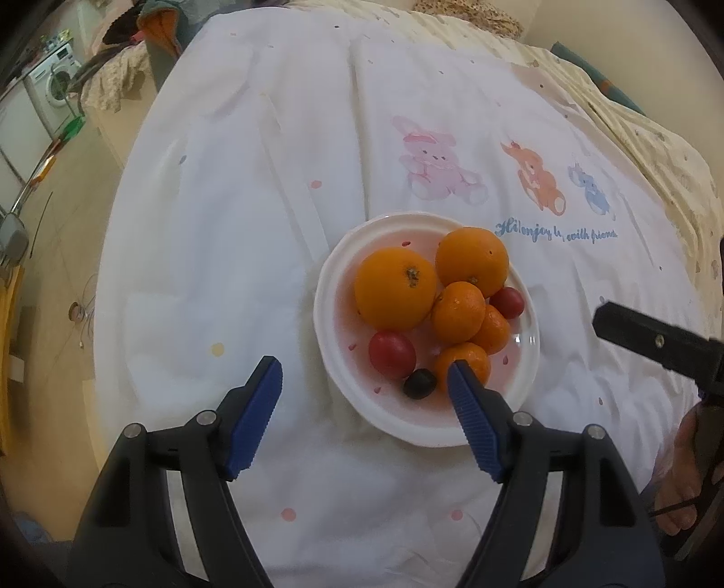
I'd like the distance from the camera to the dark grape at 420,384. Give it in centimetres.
Somewhere near 18.4 cm.
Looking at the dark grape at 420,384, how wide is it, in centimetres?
2.5 cm, roughly.
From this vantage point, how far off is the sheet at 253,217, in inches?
Maybe 8.6 in.
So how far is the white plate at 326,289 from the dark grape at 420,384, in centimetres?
approx 9.4 cm
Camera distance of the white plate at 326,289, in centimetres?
Depth: 19.7 cm.
